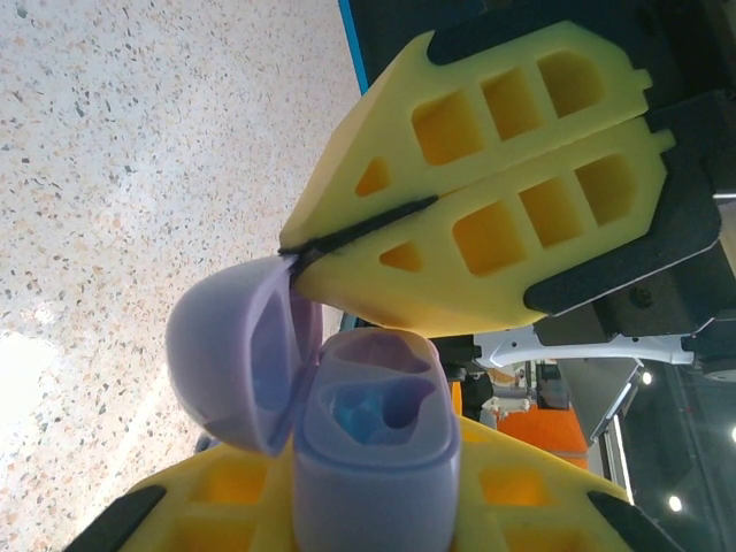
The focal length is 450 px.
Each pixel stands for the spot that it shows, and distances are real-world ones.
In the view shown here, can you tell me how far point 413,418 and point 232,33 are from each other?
31.2 cm

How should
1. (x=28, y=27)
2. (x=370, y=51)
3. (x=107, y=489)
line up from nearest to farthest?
(x=28, y=27) < (x=107, y=489) < (x=370, y=51)

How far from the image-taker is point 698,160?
7.7cm

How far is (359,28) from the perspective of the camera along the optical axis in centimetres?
58.6

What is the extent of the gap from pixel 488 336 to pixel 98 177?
384mm

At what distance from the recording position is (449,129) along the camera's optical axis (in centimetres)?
7.5

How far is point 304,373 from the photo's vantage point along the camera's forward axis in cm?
7.0

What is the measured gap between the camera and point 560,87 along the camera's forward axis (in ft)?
0.257

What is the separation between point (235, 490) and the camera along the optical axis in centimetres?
6.8

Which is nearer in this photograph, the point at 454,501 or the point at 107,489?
the point at 454,501

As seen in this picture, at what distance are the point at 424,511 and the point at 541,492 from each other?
0.025 meters

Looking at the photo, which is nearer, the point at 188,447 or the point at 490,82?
the point at 490,82

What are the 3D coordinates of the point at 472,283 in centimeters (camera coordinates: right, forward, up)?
(1.7, 7.1, -0.1)

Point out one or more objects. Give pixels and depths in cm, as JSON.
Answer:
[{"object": "lilac charging case", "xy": [370, 465], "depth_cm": 4.7}]

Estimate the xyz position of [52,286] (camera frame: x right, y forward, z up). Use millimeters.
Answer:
(-124, 174, -5)

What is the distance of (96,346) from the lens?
0.193 metres

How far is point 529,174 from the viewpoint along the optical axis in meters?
0.073

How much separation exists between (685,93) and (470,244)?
5.2 centimetres
